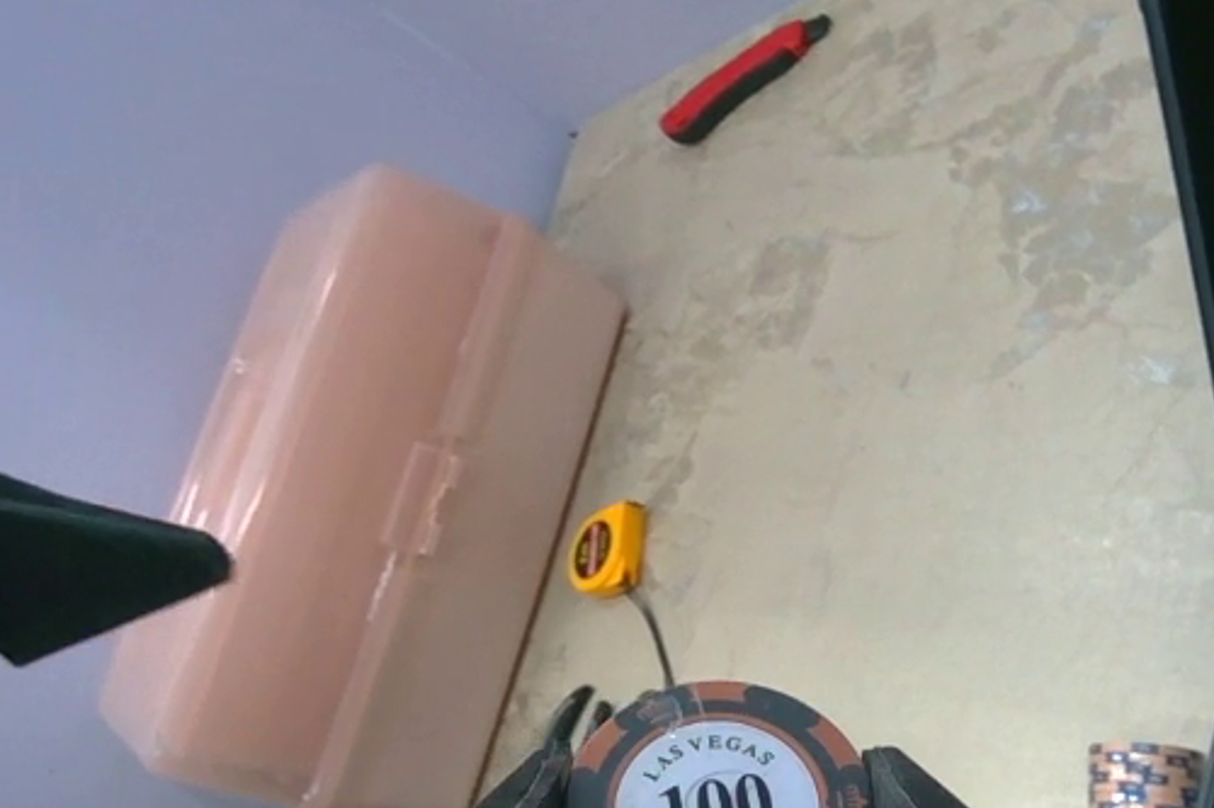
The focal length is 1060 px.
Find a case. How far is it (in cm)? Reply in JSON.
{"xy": [307, 690], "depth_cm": 64.1}
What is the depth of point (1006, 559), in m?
0.47
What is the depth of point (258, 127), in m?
0.84
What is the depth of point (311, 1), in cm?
87.0
